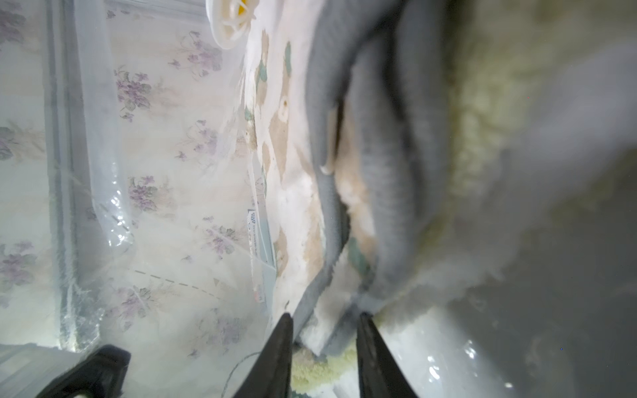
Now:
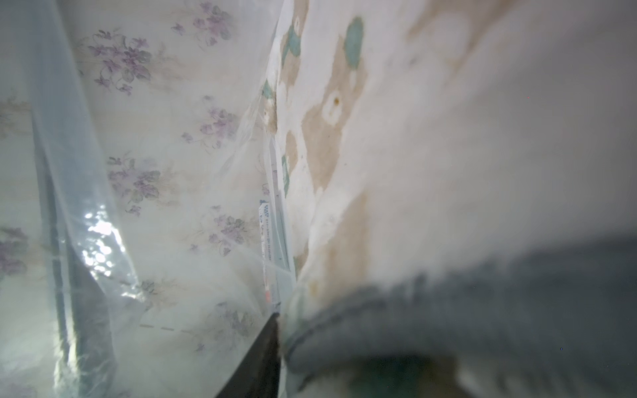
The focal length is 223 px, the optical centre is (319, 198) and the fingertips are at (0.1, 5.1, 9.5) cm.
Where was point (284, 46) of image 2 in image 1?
[257, 76]
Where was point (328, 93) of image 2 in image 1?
[280, 100]
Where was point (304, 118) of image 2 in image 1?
[270, 125]
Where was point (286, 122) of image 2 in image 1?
[261, 136]
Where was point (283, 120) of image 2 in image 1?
[259, 135]
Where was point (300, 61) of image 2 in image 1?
[267, 84]
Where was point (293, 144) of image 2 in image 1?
[266, 151]
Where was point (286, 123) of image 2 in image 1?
[261, 137]
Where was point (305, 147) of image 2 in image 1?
[273, 149]
